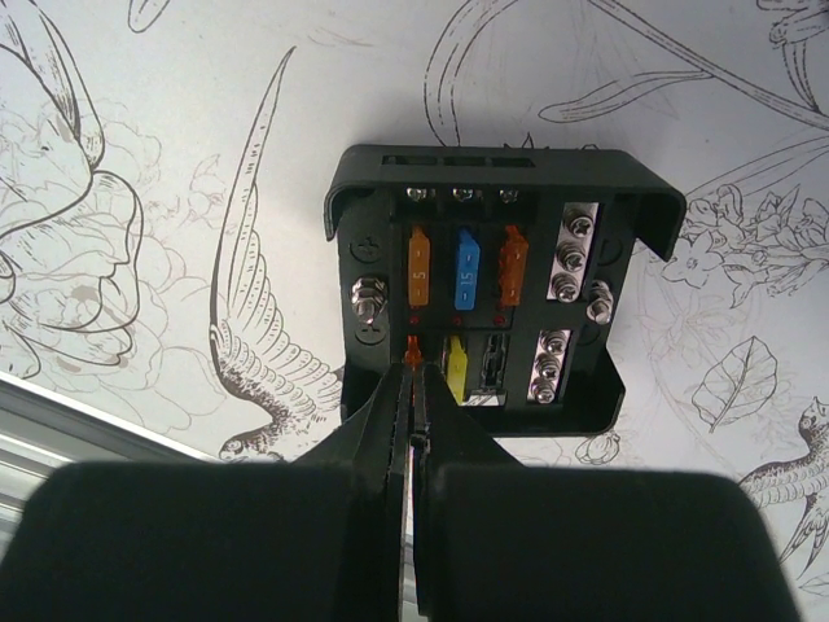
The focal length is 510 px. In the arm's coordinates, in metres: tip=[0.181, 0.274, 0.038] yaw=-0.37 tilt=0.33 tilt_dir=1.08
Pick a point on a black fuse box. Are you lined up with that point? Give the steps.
Black fuse box: pixel (485, 258)
Going straight down, the gripper lands at: (398, 314)
Gap right in the image ~ 0.024 m
Gap up in the image ~ 0.034 m
Image right, in the arm's axes = (cos(yaw), sin(yaw)) = (cos(-0.37), sin(-0.37)) = (0.932, -0.362)
Image up, in the arm's axes = (-sin(yaw), cos(yaw)) = (0.362, 0.932)
Move = gap right * image right + gap up * image up = 0.024 * (0.932, -0.362) + 0.034 * (0.362, 0.932) = (0.035, 0.023) m
Target = tip + move = (0.181, 0.274) + (0.035, 0.023) = (0.216, 0.297) m
Length of the move = sqrt(0.035**2 + 0.023**2) = 0.042 m
Lined up (within 0.02 m)? 0.042 >= 0.02, so no
